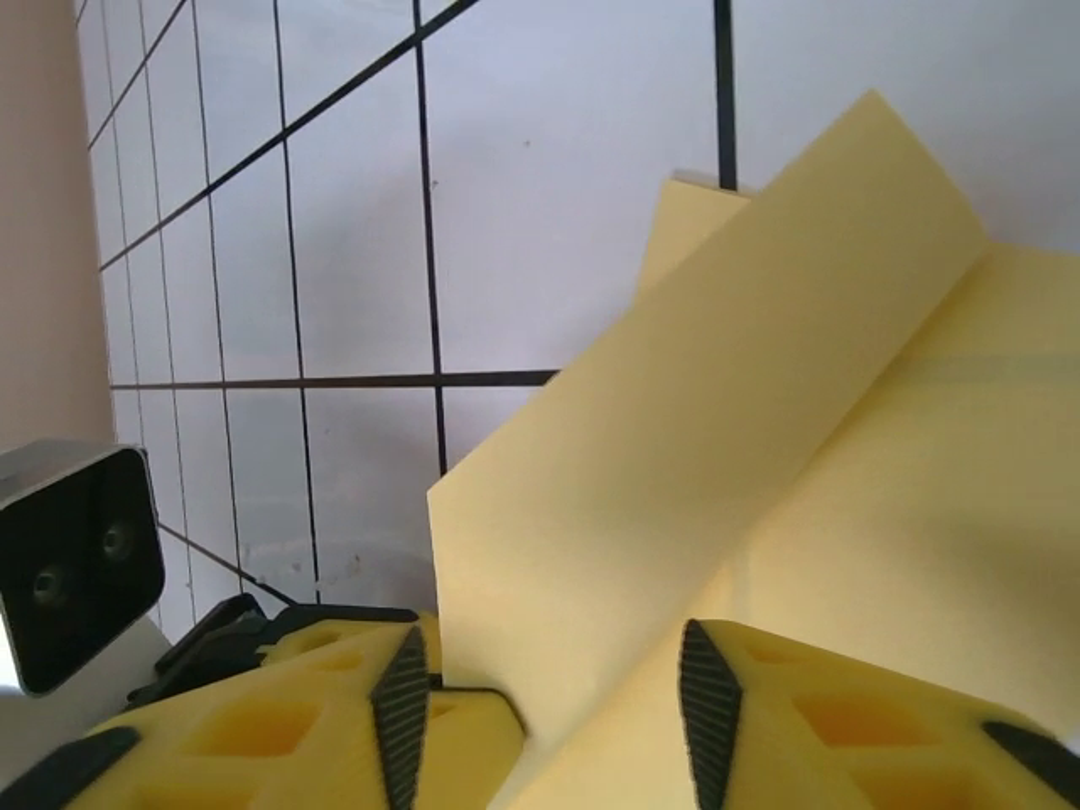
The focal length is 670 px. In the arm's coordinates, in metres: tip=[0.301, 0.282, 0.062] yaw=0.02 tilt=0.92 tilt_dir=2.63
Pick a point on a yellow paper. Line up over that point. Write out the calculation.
Yellow paper: pixel (586, 522)
Spot straight below the gripper: (753, 580)
Offset right in the image ≈ -0.016 m
Offset up in the image ≈ 0.014 m
Image right, in the arm's axes = (cos(yaw), sin(yaw)) = (cos(0.02), sin(0.02)) = (1.000, 0.020)
Image up, in the arm's axes = (-sin(yaw), cos(yaw)) = (-0.020, 1.000)
Move = offset right × image right + offset up × image up = -0.016 × (1.000, 0.020) + 0.014 × (-0.020, 1.000) = (-0.016, 0.014) m
Goal = tip + move = (0.301, 0.282) + (-0.016, 0.014) = (0.285, 0.296) m
Length of the move = √((-0.016)² + 0.014²) = 0.021 m
Lined up to begin with (within 0.02 m)? 0.021 ≥ 0.02, so no
